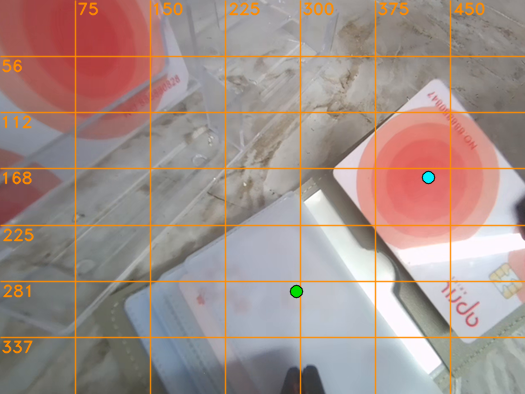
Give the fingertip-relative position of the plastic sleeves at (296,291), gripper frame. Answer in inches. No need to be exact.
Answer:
left: 0 inches, then up: 1 inch, then forward: 1 inch
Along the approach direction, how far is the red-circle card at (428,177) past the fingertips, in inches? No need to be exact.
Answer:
roughly 2 inches
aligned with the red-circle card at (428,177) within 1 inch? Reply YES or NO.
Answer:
NO
